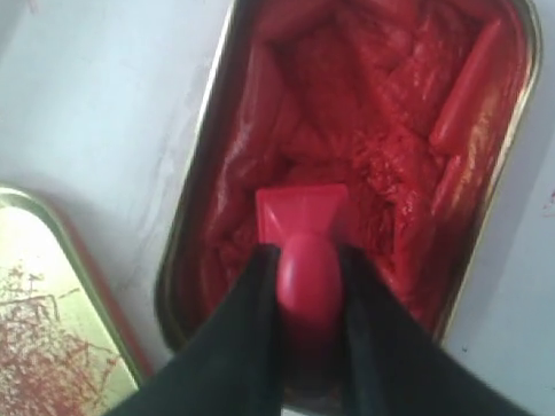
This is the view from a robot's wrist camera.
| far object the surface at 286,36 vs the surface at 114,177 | surface at 114,177 |
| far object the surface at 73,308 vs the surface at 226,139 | surface at 73,308 |
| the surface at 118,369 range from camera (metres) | 0.200 |
